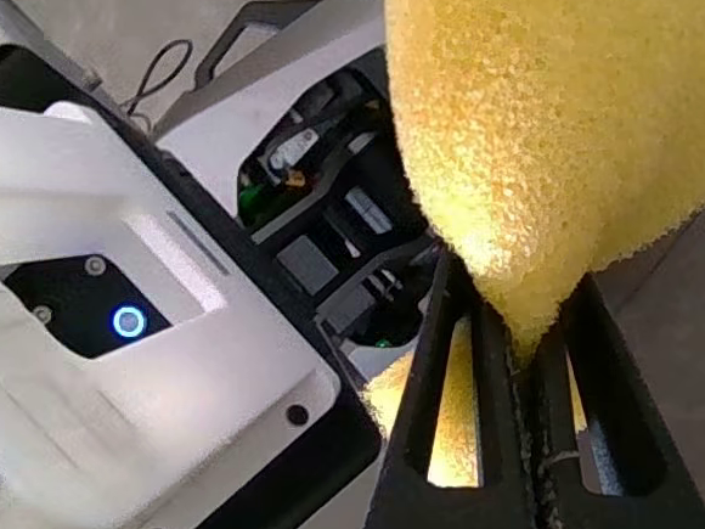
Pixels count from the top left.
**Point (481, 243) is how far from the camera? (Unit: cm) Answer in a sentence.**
It's roughly 10.2 centimetres from the lens.

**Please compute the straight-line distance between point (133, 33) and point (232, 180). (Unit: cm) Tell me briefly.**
49.5 centimetres

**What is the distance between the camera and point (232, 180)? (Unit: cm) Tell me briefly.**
Approximately 120.7 centimetres.

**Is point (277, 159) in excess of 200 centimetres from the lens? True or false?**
false

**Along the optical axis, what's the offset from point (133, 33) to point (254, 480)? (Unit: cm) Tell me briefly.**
Estimated -111.1 centimetres.

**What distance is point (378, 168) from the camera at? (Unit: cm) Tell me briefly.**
Looks like 110.5 centimetres.

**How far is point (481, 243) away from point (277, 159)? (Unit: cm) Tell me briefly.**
Around 107.8 centimetres, point to point.

